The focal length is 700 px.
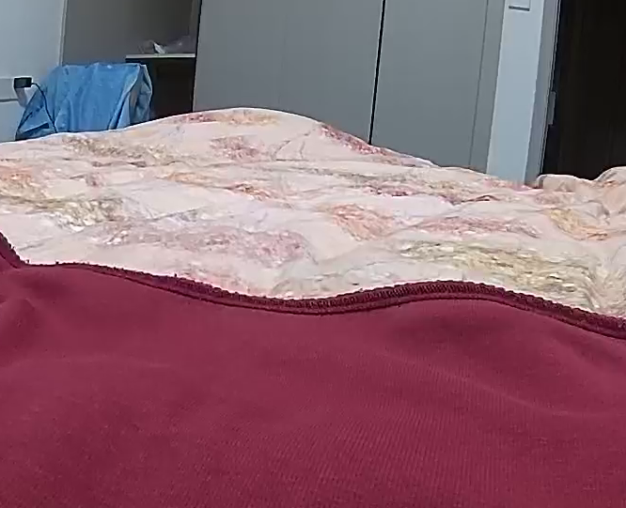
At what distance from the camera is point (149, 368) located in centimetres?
22.1

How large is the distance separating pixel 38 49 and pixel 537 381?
293.6 cm

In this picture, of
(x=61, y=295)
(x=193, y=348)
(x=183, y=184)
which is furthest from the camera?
(x=183, y=184)

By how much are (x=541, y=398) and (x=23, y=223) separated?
0.45 meters

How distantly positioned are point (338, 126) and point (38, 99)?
126.0 cm

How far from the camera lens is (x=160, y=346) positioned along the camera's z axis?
0.25 m

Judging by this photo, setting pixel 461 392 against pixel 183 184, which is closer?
pixel 461 392

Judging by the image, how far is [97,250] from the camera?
0.47 meters

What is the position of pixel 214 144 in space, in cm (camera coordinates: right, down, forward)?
(-21.3, -24.5, 151.6)

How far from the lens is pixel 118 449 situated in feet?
0.55

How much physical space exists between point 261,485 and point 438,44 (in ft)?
9.30

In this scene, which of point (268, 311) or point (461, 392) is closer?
point (461, 392)

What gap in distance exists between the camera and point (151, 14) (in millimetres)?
3426

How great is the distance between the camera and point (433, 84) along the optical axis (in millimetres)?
2809

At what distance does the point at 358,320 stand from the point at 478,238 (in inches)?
12.90

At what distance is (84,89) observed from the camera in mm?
2698

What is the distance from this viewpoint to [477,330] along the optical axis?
0.26 meters

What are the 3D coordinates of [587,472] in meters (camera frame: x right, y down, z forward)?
(0.073, 0.056, 0.167)

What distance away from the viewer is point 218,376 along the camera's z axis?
0.718ft

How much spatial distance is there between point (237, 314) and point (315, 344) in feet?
0.17

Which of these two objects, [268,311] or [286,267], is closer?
[268,311]

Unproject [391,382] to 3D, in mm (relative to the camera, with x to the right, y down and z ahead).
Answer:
(25, 41, 219)

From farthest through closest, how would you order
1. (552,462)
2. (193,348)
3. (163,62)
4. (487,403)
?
(163,62) > (193,348) > (487,403) > (552,462)
